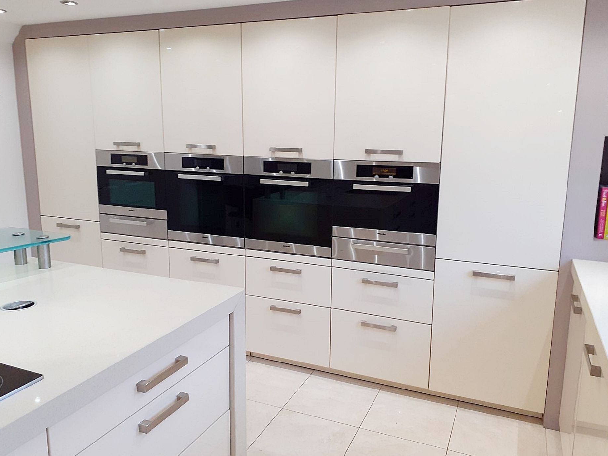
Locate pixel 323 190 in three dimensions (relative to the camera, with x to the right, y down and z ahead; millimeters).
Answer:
(113, -217, 2813)

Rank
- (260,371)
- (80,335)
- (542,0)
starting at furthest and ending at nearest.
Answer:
(260,371) → (542,0) → (80,335)

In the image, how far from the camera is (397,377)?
9.26 ft

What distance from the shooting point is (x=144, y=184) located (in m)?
3.29

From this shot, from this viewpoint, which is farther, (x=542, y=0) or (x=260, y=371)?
(x=260, y=371)

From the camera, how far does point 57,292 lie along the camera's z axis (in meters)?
1.70

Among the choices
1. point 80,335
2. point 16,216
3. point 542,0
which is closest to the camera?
point 80,335

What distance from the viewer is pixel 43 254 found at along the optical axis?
6.43 feet

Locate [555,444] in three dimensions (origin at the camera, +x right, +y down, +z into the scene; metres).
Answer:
(1.24, 1.07, 2.41)

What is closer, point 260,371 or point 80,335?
point 80,335

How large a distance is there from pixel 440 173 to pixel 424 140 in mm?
189

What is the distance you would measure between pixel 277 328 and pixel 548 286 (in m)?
1.57

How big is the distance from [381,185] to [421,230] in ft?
1.06

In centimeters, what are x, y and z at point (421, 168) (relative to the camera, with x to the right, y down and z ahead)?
(62, -31, 256)

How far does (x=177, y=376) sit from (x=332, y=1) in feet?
6.80

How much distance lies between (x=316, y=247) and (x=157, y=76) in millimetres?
1488

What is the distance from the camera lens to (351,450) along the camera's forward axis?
2.35 meters

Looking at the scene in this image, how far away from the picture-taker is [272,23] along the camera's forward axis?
9.03 feet

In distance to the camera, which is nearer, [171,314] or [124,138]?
[171,314]

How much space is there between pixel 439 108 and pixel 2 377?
2.16 m

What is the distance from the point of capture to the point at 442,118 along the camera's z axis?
2.48 meters

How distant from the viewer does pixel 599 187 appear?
2.37m

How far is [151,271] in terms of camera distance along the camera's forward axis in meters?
3.38
